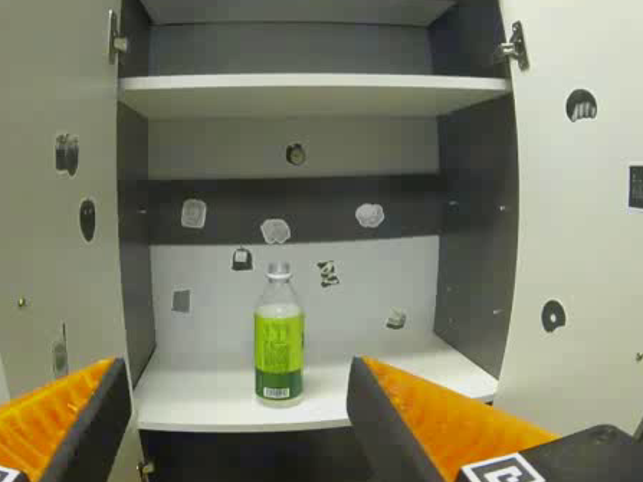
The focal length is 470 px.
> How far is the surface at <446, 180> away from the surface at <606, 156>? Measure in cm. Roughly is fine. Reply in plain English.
38cm or so.
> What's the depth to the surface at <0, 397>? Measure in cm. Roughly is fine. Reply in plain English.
The surface at <0, 397> sits about 20cm away.
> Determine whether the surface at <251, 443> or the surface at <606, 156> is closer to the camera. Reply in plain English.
The surface at <606, 156>, by the look of it.
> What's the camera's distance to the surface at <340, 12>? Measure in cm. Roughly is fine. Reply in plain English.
It's roughly 61cm from the lens.
